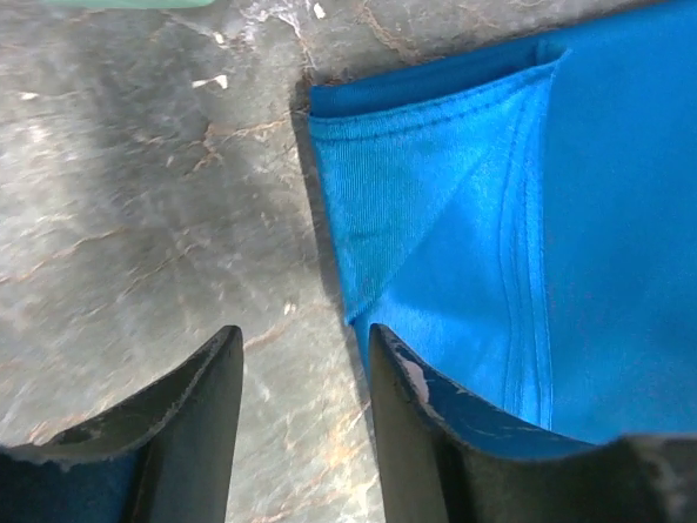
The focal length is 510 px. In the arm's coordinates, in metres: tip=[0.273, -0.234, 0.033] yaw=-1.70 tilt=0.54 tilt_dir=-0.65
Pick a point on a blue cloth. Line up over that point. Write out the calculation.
Blue cloth: at (553, 166)
Spot straight below the gripper: (284, 302)
Error right in the picture ≈ 0.089 m
Error up in the picture ≈ 0.042 m
Picture right, in the arm's axes = (cos(yaw), sin(yaw)) = (cos(-1.70), sin(-1.70)) = (-0.129, -0.992)
Picture up, in the arm's axes = (-sin(yaw), cos(yaw)) = (0.992, -0.129)
Move = error right × picture right + error up × picture up = 0.089 × (-0.129, -0.992) + 0.042 × (0.992, -0.129) = (0.030, -0.094) m
New position = tip + move = (0.273, -0.234) + (0.030, -0.094) = (0.303, -0.328) m
Length of the move = √(0.030² + (-0.094)²) = 0.099 m
Lined up before the move (within 0.02 m)? 0.099 ≥ 0.02, so no
